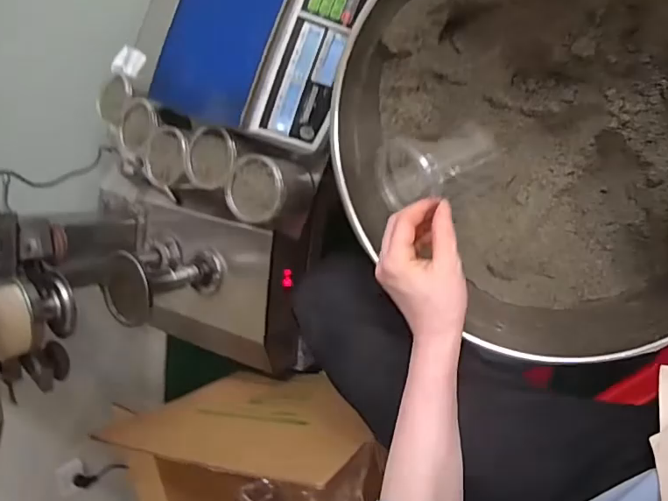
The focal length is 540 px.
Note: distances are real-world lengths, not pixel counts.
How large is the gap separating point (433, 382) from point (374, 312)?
0.102 meters

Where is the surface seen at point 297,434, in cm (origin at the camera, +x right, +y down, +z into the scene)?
(-5.8, 23.5, 67.9)

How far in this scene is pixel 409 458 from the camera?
0.474 metres

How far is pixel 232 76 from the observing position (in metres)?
0.674

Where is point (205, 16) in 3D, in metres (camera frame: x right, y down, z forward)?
(-0.200, -0.315, 0.702)

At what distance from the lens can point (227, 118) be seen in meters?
0.685

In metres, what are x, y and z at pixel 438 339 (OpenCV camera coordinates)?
(0.092, 0.080, 0.478)

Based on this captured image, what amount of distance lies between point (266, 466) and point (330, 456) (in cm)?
7.6

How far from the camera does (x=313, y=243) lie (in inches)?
36.16

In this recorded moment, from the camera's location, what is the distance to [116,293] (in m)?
0.725

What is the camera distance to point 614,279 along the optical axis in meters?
0.765

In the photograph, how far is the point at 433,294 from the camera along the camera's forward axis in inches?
18.84

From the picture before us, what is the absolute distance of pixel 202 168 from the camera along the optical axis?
753 mm

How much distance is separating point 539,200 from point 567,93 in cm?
17.4

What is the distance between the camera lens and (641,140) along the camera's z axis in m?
0.632
